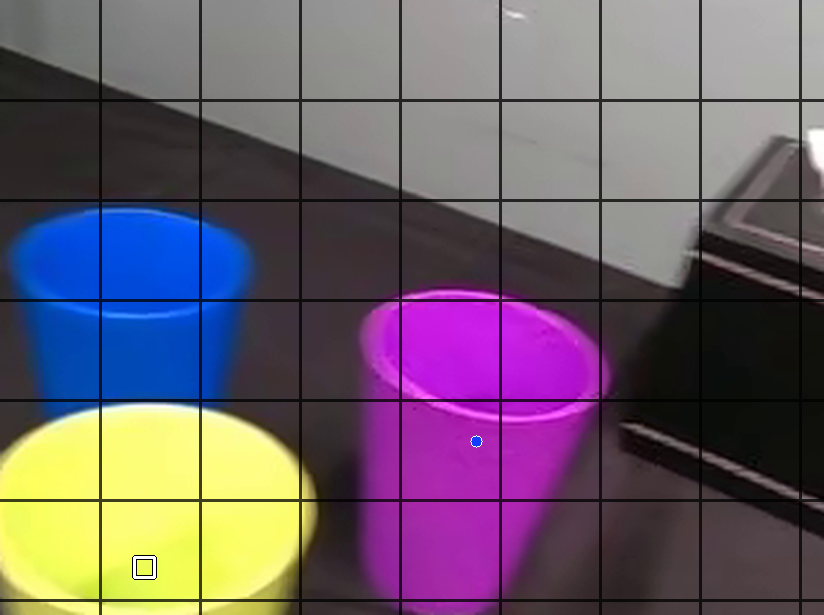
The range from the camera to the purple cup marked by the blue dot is 24.9 centimeters.
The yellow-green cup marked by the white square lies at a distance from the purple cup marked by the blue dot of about 8.6 centimeters.
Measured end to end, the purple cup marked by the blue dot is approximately 9.4 centimeters.
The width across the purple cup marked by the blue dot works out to 5.7 centimeters.
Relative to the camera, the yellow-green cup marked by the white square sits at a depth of 24.4 centimeters.
